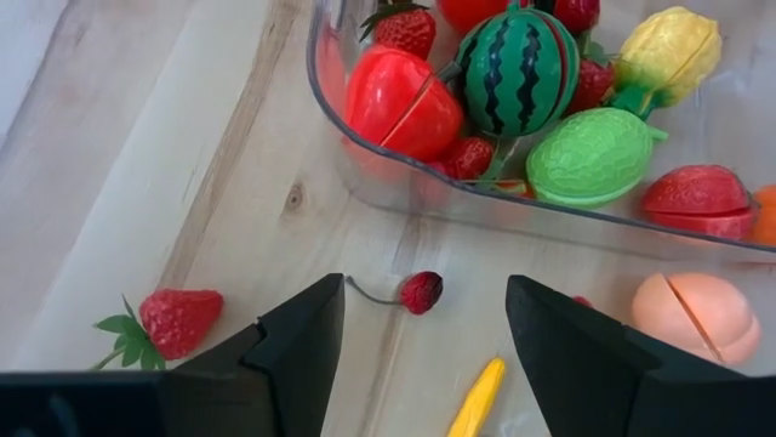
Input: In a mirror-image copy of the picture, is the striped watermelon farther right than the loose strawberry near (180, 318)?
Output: no
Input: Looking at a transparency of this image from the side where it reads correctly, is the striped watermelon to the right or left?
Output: right
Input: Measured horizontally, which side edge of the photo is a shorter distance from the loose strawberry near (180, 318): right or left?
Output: left
